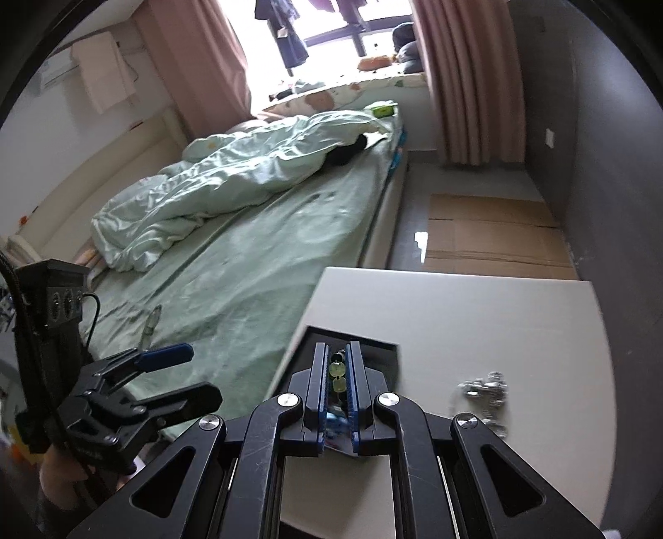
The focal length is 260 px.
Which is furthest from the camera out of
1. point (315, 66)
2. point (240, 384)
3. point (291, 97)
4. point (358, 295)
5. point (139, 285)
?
point (315, 66)

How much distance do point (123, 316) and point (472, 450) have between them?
802 millimetres

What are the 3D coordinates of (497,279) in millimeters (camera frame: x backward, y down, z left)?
(-306, -9, -227)

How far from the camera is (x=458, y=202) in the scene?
116.8cm

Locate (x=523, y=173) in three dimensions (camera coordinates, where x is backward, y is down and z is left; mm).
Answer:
(-1200, -727, -1214)

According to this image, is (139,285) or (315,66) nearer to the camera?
(139,285)

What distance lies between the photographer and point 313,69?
1.826m

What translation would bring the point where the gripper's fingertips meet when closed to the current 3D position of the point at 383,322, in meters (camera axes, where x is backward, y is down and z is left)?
(-0.191, 0.011, -0.061)

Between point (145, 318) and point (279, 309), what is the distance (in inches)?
15.01

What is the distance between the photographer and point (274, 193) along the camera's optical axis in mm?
692

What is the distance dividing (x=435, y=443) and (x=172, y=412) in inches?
4.69

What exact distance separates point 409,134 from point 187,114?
73.68 inches

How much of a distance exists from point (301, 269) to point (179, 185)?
0.878 metres

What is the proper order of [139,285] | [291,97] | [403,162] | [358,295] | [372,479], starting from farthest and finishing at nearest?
[291,97] > [403,162] > [139,285] > [358,295] > [372,479]

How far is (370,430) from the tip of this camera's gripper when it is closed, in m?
0.063

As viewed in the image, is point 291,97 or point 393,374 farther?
point 291,97

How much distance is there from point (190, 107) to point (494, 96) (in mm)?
2271

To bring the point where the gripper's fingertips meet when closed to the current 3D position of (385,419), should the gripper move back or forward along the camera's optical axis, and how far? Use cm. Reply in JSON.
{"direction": "back", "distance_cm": 5.8}

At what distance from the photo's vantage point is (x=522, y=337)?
9.47 inches

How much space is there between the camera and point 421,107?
1249 mm

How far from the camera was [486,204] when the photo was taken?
1.095 meters

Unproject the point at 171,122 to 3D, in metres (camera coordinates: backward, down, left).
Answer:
(-1.644, -1.520, 1.521)

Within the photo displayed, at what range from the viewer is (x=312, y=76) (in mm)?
1789

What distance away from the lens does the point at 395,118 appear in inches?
41.72

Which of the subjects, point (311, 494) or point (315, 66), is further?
point (315, 66)

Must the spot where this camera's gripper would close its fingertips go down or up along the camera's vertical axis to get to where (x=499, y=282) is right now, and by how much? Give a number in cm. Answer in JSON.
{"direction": "up", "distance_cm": 4.1}

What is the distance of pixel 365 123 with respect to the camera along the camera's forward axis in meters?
0.697
